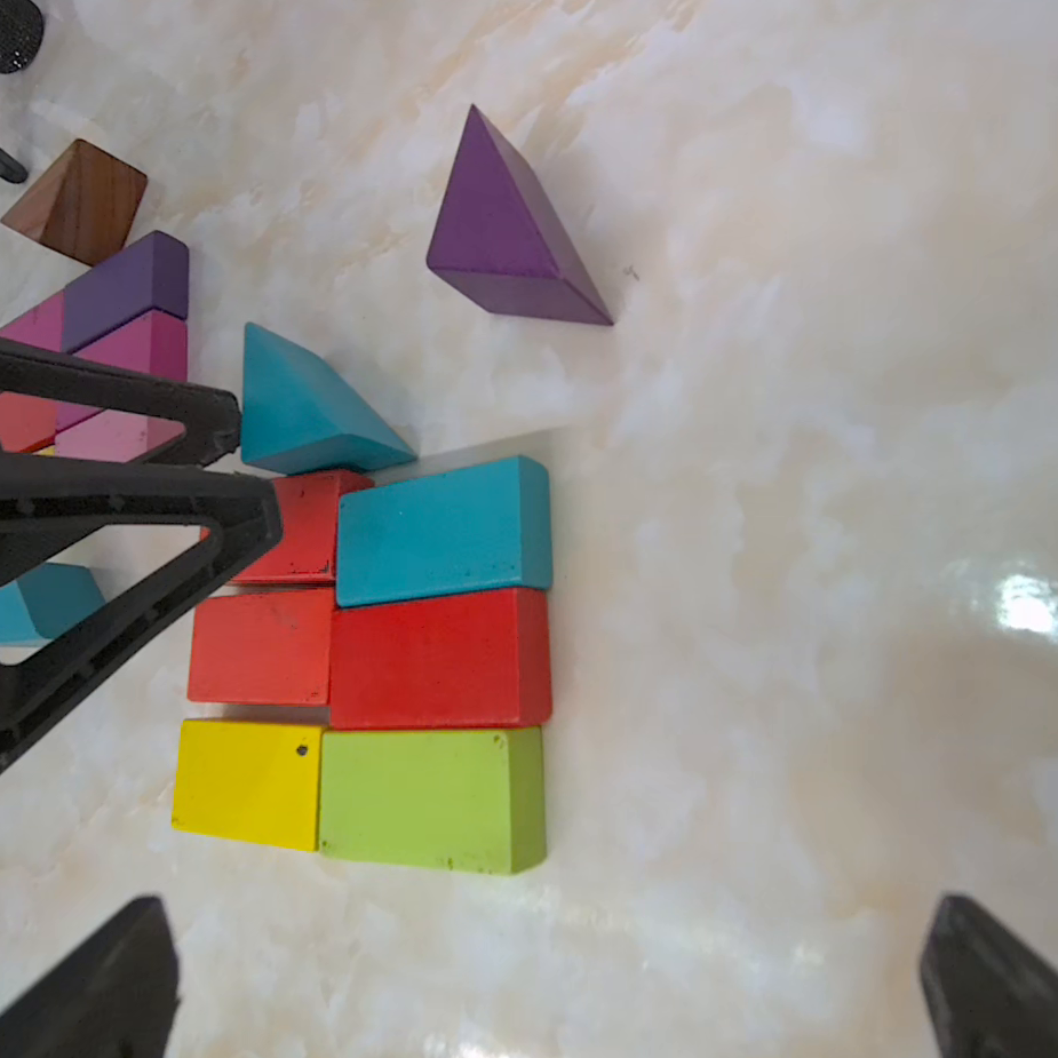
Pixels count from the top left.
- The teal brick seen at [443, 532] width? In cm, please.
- 2.9 centimetres
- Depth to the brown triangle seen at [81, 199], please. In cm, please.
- 30.8 centimetres
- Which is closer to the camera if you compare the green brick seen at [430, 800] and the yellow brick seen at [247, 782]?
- the green brick
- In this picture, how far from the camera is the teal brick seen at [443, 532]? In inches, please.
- 7.7 inches
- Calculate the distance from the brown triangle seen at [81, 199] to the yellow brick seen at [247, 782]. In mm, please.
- 232 millimetres
